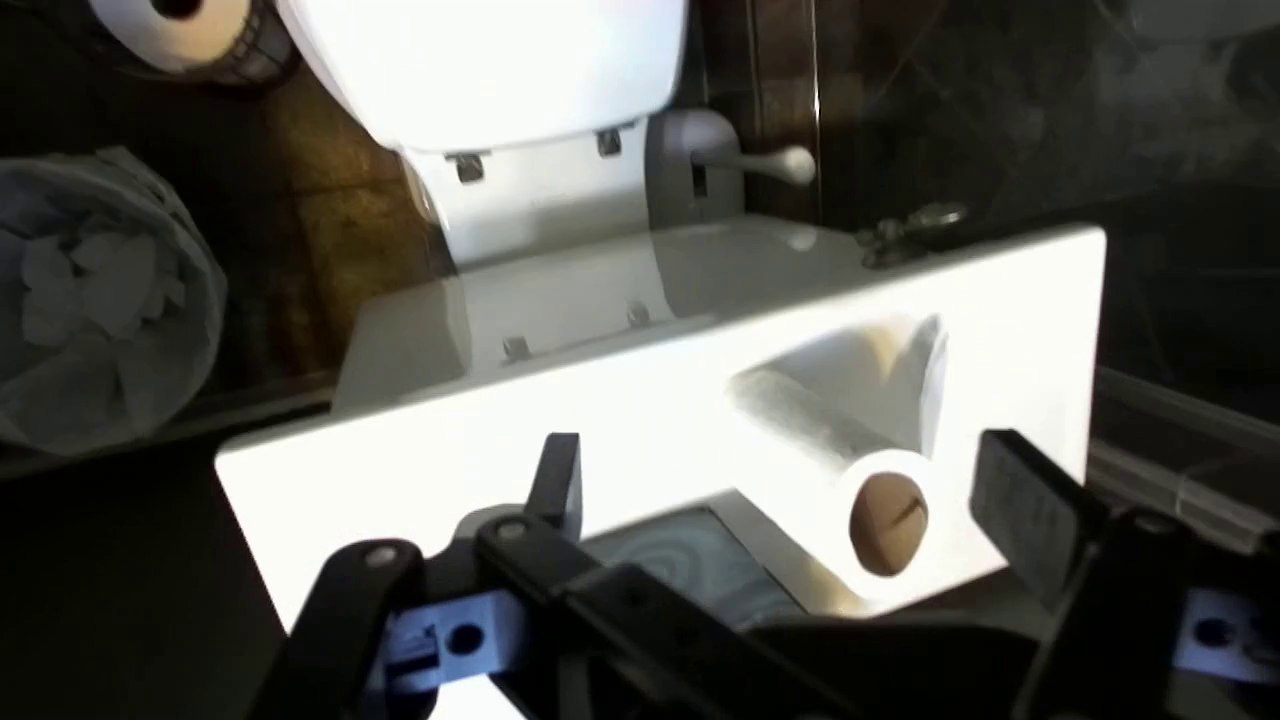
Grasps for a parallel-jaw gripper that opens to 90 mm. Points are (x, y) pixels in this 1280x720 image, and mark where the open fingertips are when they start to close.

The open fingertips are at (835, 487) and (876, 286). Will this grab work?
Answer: No

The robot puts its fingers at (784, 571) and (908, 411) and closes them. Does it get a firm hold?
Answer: Yes

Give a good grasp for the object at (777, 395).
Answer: [[826, 582], [864, 398]]

